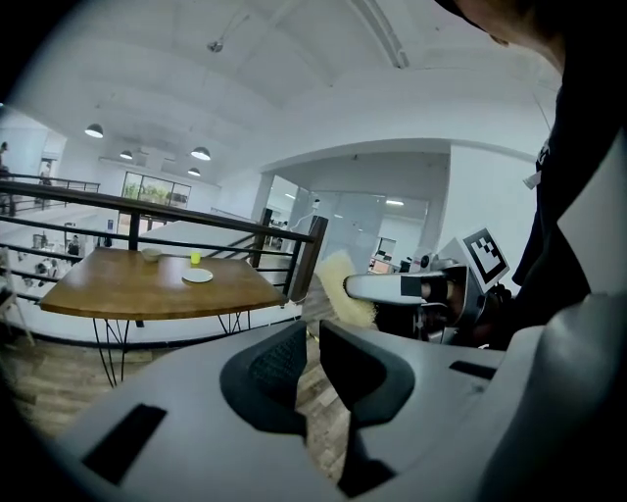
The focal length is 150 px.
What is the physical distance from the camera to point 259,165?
3.250 metres

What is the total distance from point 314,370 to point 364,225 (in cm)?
331.1

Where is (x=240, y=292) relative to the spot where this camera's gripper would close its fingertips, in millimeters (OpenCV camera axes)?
(-377, 161, 585)

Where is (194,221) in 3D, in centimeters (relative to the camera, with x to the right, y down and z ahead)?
(-85.3, -21.1, 89.1)

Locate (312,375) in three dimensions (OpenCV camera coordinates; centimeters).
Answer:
(-1.0, 112.5, 110.8)

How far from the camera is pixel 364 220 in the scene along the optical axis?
366.7cm

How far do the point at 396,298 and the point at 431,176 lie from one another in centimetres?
389.4

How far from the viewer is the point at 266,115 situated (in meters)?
2.812

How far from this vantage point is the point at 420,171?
267.7 centimetres

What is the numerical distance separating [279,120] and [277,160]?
124.0 cm

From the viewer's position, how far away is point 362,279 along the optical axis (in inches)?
5.43

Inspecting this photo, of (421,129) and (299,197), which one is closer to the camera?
(421,129)

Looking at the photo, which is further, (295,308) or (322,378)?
(295,308)

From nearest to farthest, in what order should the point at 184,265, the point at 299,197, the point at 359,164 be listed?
the point at 184,265, the point at 359,164, the point at 299,197

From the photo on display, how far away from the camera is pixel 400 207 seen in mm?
3326

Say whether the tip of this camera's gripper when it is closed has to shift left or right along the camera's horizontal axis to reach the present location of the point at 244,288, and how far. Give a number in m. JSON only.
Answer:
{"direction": "left", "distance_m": 0.377}

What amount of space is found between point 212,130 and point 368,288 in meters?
5.358

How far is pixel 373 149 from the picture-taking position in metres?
1.594

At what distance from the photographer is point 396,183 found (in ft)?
10.125

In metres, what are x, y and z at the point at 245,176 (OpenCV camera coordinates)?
(-1.950, -2.121, 3.805)

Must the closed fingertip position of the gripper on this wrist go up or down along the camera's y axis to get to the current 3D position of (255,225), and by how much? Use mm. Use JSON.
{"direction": "up", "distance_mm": 279}

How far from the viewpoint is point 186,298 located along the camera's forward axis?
48.5 centimetres

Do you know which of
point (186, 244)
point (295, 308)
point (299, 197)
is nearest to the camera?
point (186, 244)

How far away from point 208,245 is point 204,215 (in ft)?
0.816

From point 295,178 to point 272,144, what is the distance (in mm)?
1492

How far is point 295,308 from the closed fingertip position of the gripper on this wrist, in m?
2.084

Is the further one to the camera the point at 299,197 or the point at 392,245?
the point at 299,197
